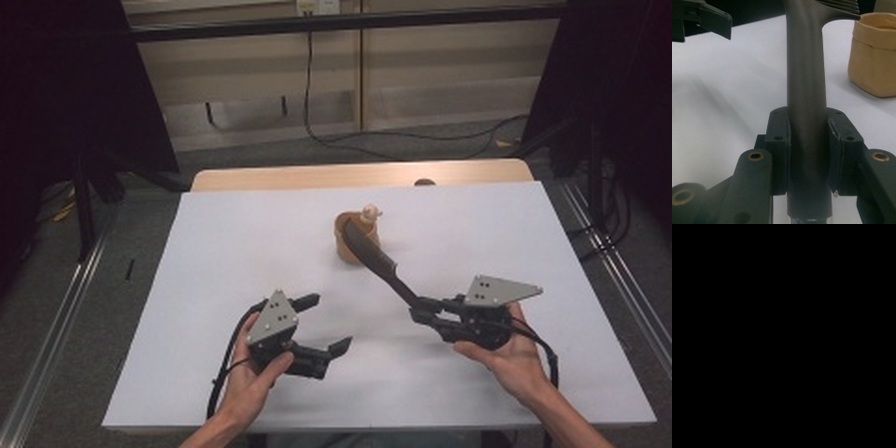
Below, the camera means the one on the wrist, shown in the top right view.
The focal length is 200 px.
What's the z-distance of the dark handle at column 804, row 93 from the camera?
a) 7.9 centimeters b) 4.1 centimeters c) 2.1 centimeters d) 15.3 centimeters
a

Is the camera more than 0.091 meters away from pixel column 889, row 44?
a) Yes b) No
a

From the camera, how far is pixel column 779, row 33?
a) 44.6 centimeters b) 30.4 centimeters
a

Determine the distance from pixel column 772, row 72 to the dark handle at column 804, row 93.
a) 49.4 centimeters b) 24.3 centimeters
b

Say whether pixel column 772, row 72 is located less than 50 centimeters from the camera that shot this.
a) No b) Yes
b

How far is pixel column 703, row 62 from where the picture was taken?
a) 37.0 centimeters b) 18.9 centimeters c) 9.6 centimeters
a

